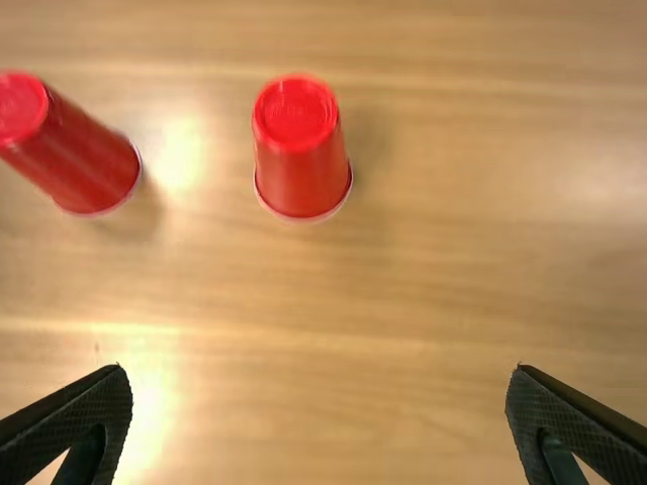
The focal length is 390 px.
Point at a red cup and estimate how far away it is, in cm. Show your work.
Position in the image: (84, 164)
Edges: (33, 181), (81, 110)
Span in pixels = sqrt((81 - 33)**2 + (181 - 110)**2) = 86 px
True span ~ 7.2 cm
Depth = focal length * true span / span in pixels = 390 * 7.2 / 86 = 32.7 cm
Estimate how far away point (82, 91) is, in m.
0.412
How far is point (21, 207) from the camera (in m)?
0.383
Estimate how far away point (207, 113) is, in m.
0.405
